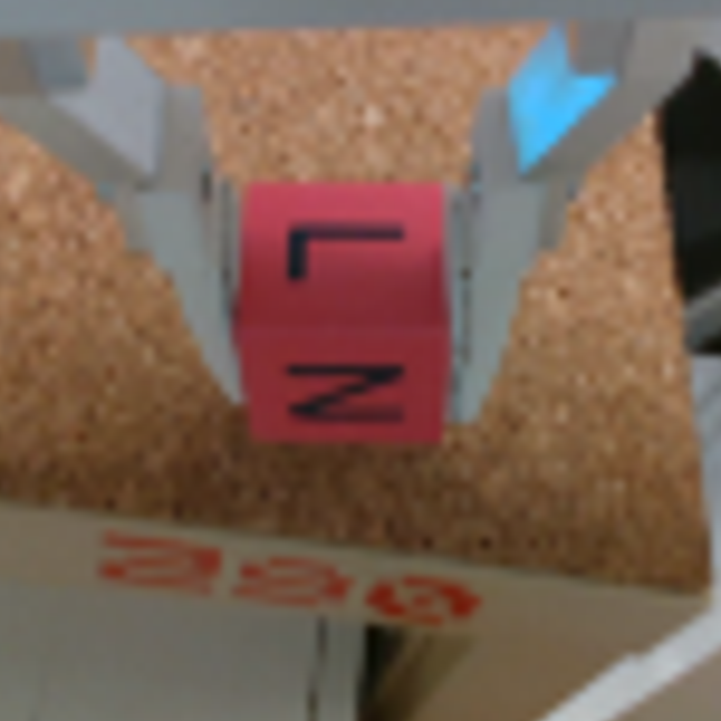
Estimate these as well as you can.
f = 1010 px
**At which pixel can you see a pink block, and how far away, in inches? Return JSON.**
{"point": [341, 312], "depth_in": 7.4}

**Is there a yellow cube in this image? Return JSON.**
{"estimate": false}

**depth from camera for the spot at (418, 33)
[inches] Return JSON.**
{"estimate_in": 11.1}

